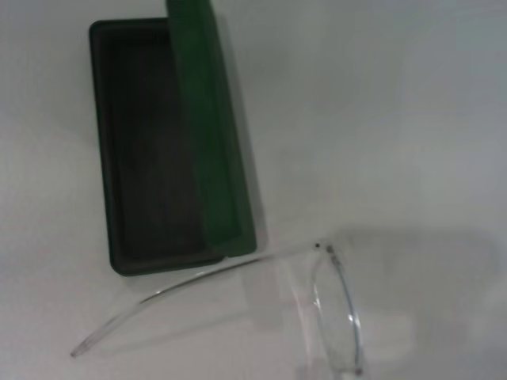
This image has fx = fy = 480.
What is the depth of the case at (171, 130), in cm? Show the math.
Real size ≈ 16.9 cm
Edges: (155, 18), (191, 267)
Size in the image = √((191 − 155)² + (267 − 18)²) = 252 px
Distance = focal length × real size ÷ size in the image = 480 × 16.9 ÷ 252 = 32.2 cm
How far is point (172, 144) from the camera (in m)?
0.307
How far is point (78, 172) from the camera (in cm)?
29.6
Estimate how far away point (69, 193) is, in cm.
29.2
